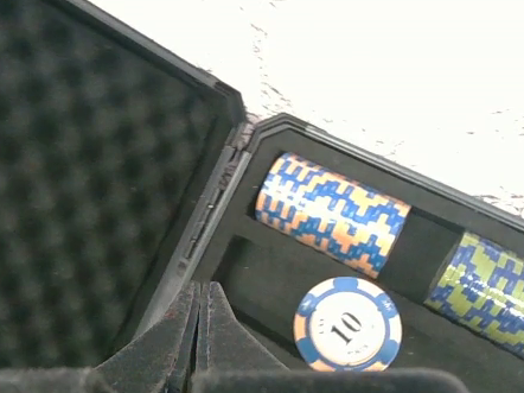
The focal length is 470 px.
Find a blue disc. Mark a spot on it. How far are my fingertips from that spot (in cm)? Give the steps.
Where the fingertips would meet: pixel (204, 293), depth: about 14.9 cm
Blue disc: pixel (346, 323), depth: about 18.0 cm
Forward = object depth - fingertip depth = 18.0 - 14.9 = 3.1 cm
Right of the fingertips: about 5.4 cm
Down from the fingertips: about 1.6 cm
Distance = sqrt(forward^2 + right^2 + down^2) = sqrt(3.1^2 + 5.4^2 + 1.6^2) = 6.4 cm
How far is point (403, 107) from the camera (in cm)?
27.5
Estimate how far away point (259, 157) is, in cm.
25.1
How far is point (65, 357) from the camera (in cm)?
26.9
